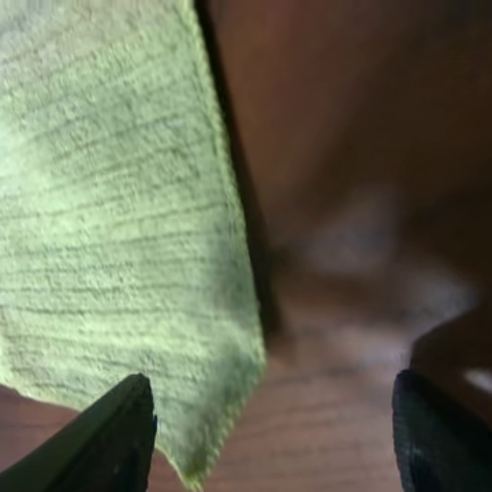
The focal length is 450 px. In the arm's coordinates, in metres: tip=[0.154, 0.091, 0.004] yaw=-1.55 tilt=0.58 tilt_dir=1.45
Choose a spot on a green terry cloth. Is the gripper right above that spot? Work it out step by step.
Green terry cloth: pixel (30, 156)
Going straight down, the gripper lands at: (306, 363)
Error right in the image ≈ -0.103 m
Error up in the image ≈ 0.041 m
Image right, in the arm's axes = (cos(yaw), sin(yaw)) = (cos(-1.55), sin(-1.55)) = (0.021, -1.000)
Image up, in the arm's axes = (-sin(yaw), cos(yaw)) = (1.000, 0.021)
Move = error right × image right + error up × image up = -0.103 × (0.021, -1.000) + 0.041 × (1.000, 0.021) = (0.039, 0.104) m
Target = tip + move = (0.154, 0.091) + (0.039, 0.104) = (0.193, 0.195) m
Distance to move = √(0.039² + 0.104²) = 0.111 m
Lined up (within 0.02 m)? 0.111 ≥ 0.02, so no
